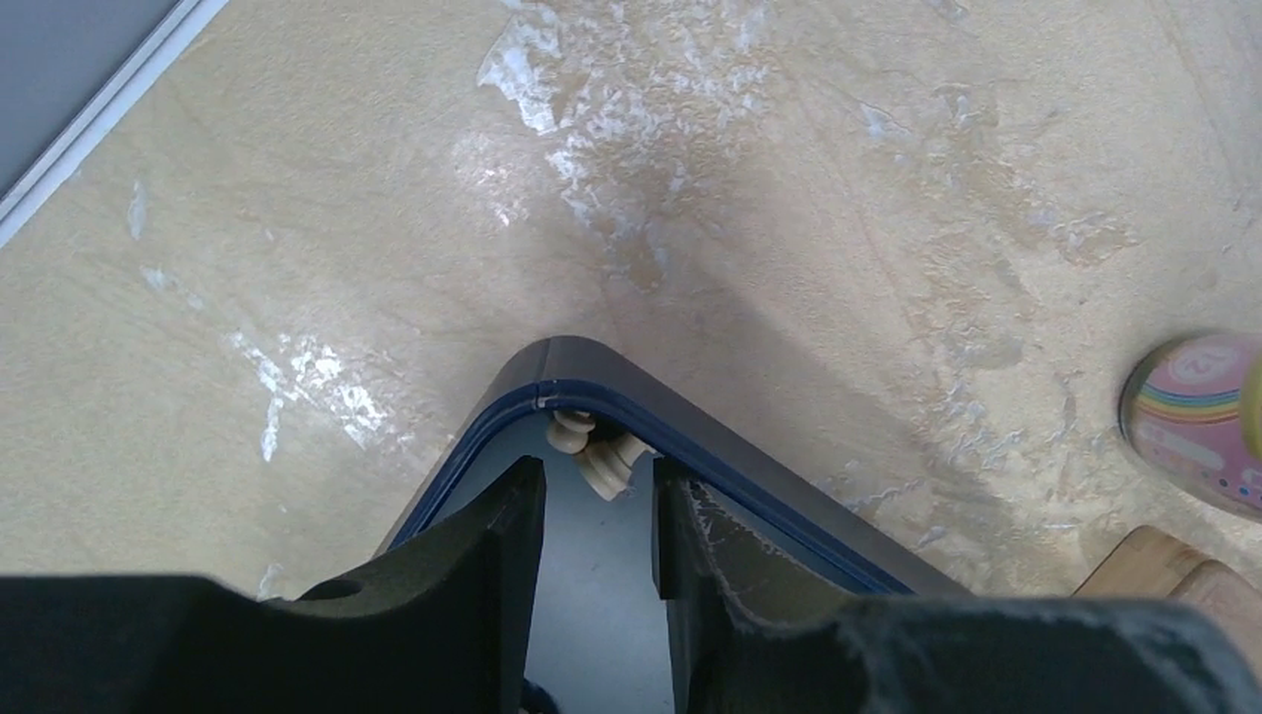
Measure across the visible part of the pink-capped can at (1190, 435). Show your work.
True size ≈ 4.4 cm
Endpoints: (1190, 338), (1190, 493)
Size in the image = 493 − 338 = 155 px
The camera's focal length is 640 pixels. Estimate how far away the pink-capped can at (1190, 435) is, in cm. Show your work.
Depth = focal length × true size ÷ size in the image = 640 × 4.4 ÷ 155 = 18.2 cm
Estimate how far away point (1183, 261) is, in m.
0.186
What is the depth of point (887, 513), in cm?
19.5
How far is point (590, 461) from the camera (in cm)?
16.7
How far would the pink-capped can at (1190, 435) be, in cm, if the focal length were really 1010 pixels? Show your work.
Depth = focal length × true size ÷ size in the image = 1010 × 4.4 ÷ 155 = 28.7 cm
